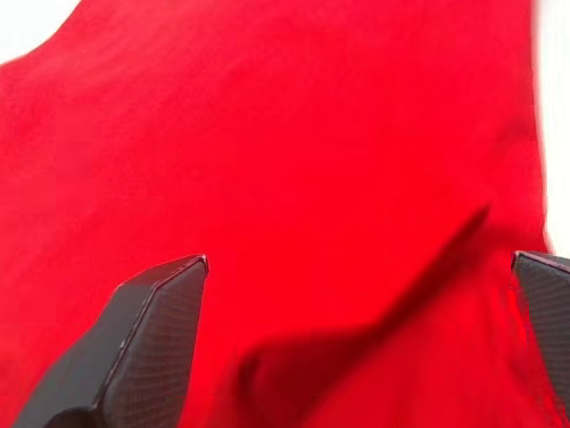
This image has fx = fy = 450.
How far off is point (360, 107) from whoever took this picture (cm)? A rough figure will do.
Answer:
18 cm
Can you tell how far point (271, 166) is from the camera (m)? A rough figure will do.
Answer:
0.18 m
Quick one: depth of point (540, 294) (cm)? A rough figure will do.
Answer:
9 cm
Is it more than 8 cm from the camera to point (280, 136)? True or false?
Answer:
true
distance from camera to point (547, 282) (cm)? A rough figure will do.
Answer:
8 cm
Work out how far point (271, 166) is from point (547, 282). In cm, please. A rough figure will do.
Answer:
11 cm
